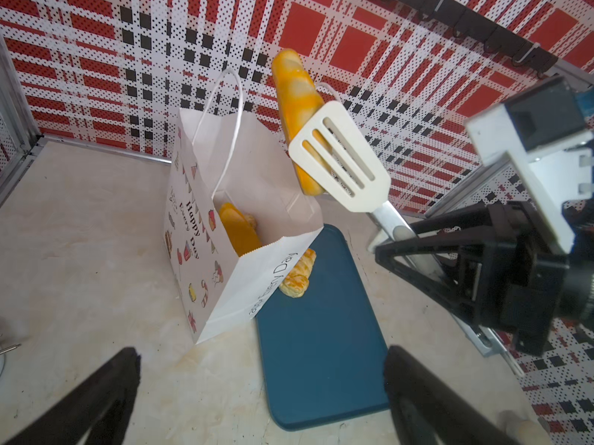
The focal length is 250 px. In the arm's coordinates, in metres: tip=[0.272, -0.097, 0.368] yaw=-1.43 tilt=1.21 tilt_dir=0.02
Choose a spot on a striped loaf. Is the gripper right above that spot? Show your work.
Striped loaf: pixel (295, 110)
Going straight down, the gripper lands at: (180, 434)
Gap right in the image ≈ 0.030 m
Gap up in the image ≈ 0.181 m
Image right, in the arm's axes = (cos(yaw), sin(yaw)) = (cos(-1.43), sin(-1.43)) = (0.140, -0.990)
Image up, in the arm's axes = (-sin(yaw), cos(yaw)) = (0.990, 0.140)
Move = gap right × image right + gap up × image up = 0.030 × (0.140, -0.990) + 0.181 × (0.990, 0.140) = (0.183, -0.004) m
New position = tip + move = (0.272, -0.097) + (0.183, -0.004) = (0.455, -0.101) m
Distance to move = √(0.183² + (-0.004)²) = 0.183 m
Lined up (within 0.02 m)? 0.183 ≥ 0.02, so no
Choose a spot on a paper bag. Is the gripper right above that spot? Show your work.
Paper bag: pixel (228, 291)
Going straight down, the gripper lands at: (180, 434)
Gap right in the image ≈ 0.015 m
Gap up in the image ≈ 0.104 m
Image right, in the arm's axes = (cos(yaw), sin(yaw)) = (cos(-1.43), sin(-1.43)) = (0.140, -0.990)
Image up, in the arm's axes = (-sin(yaw), cos(yaw)) = (0.990, 0.140)
Move = gap right × image right + gap up × image up = 0.015 × (0.140, -0.990) + 0.104 × (0.990, 0.140) = (0.105, 0.000) m
New position = tip + move = (0.272, -0.097) + (0.105, 0.000) = (0.377, -0.097) m
Distance to move = √(0.105² + 0.000²) = 0.105 m
Lined up (within 0.02 m)? 0.105 ≥ 0.02, so no
